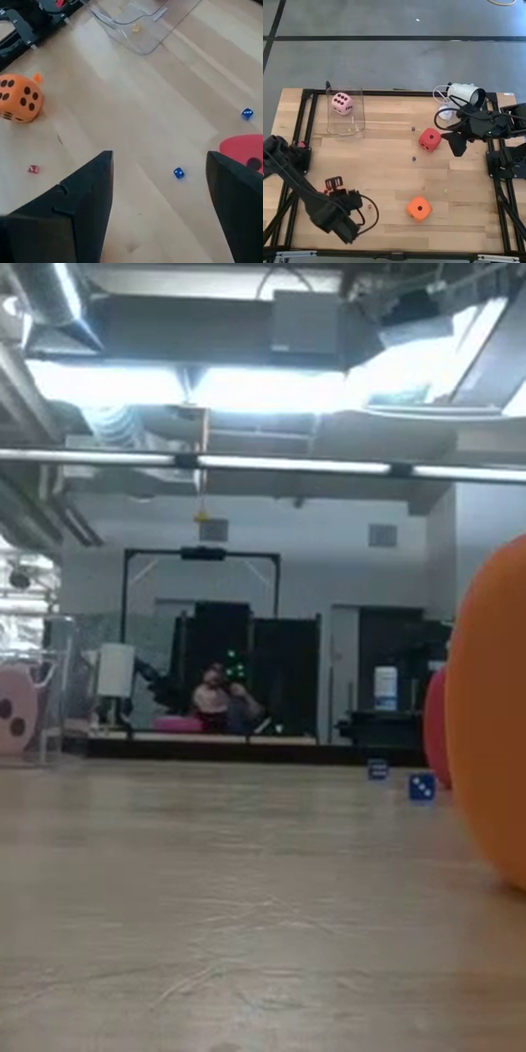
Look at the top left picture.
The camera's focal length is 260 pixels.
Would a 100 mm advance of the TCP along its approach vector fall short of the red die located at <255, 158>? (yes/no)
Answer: yes
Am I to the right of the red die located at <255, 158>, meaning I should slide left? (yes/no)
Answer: no
